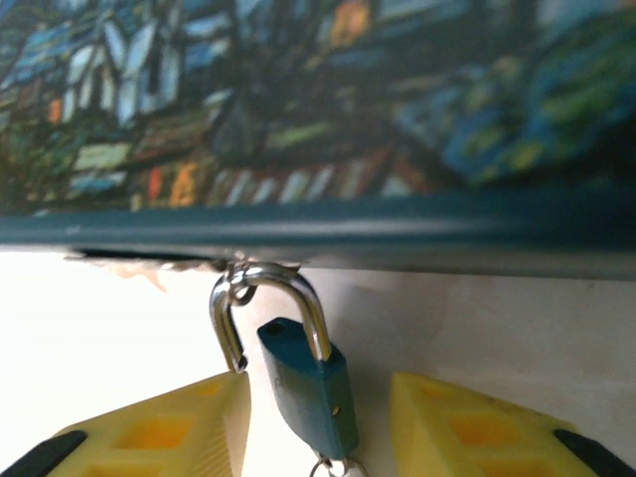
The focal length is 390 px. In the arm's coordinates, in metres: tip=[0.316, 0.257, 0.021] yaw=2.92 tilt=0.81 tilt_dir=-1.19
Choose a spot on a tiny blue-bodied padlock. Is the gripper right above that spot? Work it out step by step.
Tiny blue-bodied padlock: at (312, 388)
Spot straight below the gripper: (320, 390)
Offset right in the image ≈ 0.006 m (measured in the arm's xy plane; from this camera angle, the point appears left of the landing spot)
Offset up in the image ≈ 0.003 m
Image right, in the arm's axes = (cos(yaw), sin(yaw)) = (cos(2.92), sin(2.92)) = (-0.976, 0.220)
Image up, in the arm's axes = (-sin(yaw), cos(yaw)) = (-0.220, -0.976)
Move = offset right * image right + offset up * image up = 0.006 * (-0.976, 0.220) + 0.003 * (-0.220, -0.976) = (-0.007, -0.002) m
New position = tip + move = (0.316, 0.257) + (-0.007, -0.002) = (0.309, 0.255) m
Distance to move = sqrt((-0.007)^2 + (-0.002)^2) = 0.007 m
Lined up (within 0.02 m)? 0.007 < 0.02, so yes
